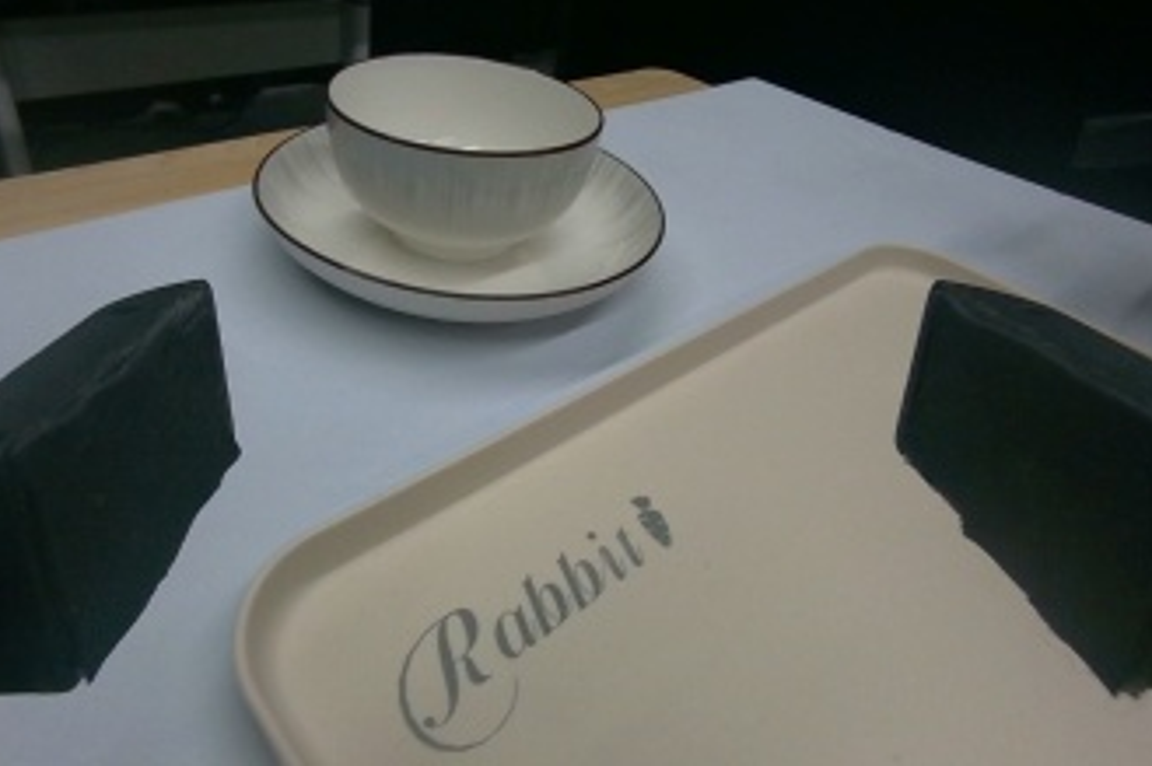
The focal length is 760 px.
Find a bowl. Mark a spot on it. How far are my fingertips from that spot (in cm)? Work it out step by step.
Where the fingertips would meet: pixel (548, 313), depth ~ 10.8 cm
Bowl: pixel (449, 169), depth ~ 27.4 cm
Forward = object depth - fingertip depth = 27.4 - 10.8 = 16.6 cm
Right of the fingertips ~ -2.8 cm
Down from the fingertips ~ -5.9 cm
Total distance = sqrt(forward**2 + right**2 + down**2) = sqrt(16.6**2 + (-2.8)**2 + (-5.9)**2) = 17.8 cm
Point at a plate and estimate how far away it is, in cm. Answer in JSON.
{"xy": [561, 267], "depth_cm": 34.5}
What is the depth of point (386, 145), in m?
0.274
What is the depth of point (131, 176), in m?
0.422
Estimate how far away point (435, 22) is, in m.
2.155
